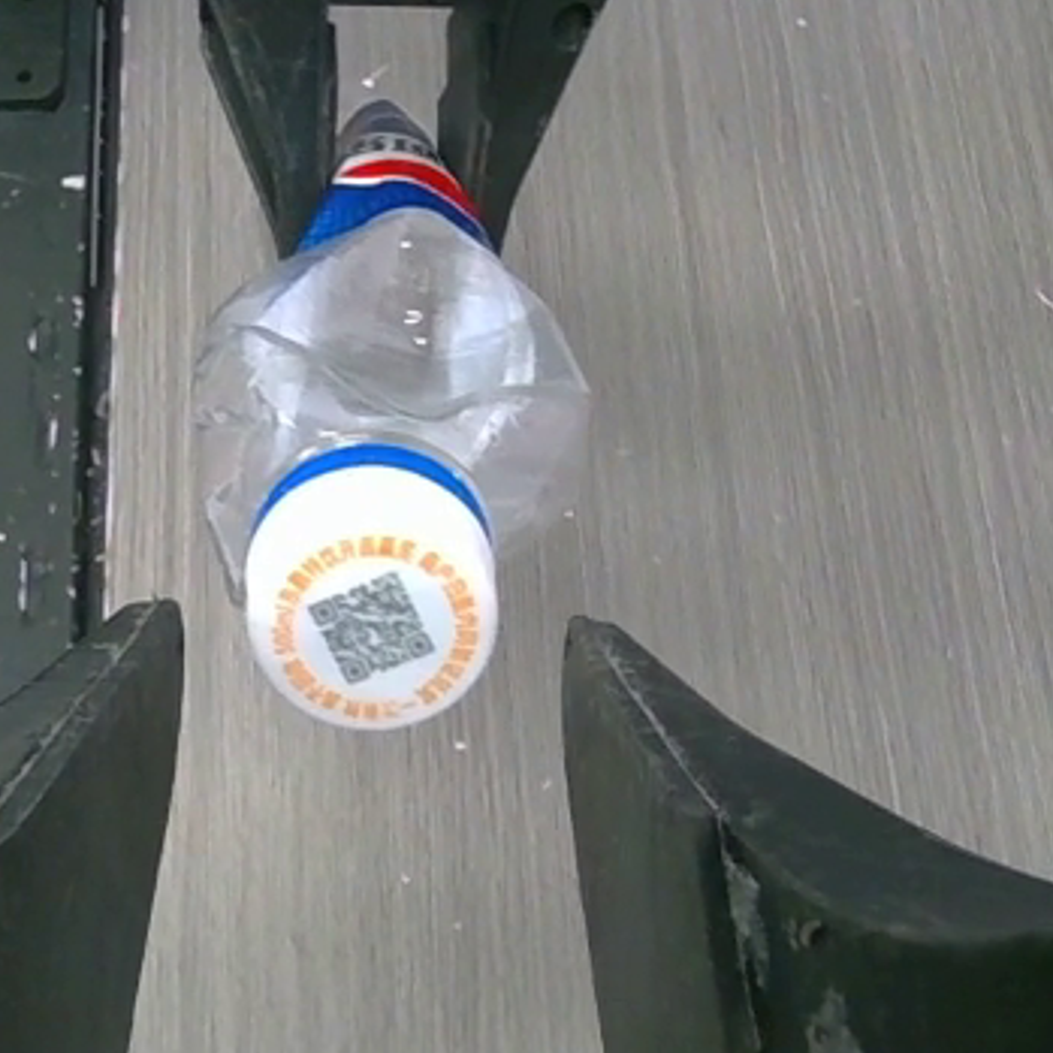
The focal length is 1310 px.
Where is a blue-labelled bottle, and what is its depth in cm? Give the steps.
Pixel: (387, 369)
Opposite edges: (215, 314), (530, 532)
Size in pixels = sqrt((530 - 215)^2 + (532 - 314)^2) = 383 px
Actual size: about 6.1 cm
Distance from the camera = focal length * actual size / size in pixels = 1310 * 6.1 / 383 = 20.9 cm
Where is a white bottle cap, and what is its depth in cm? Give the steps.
Pixel: (369, 583)
Opposite edges: (353, 446), (385, 728)
Size in pixels = sqrt((385 - 353)^2 + (728 - 446)^2) = 284 px
Actual size: about 3.4 cm
Distance from the camera = focal length * actual size / size in pixels = 1310 * 3.4 / 284 = 15.7 cm
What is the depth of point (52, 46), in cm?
53.3
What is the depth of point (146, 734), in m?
0.134
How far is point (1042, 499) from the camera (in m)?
0.492
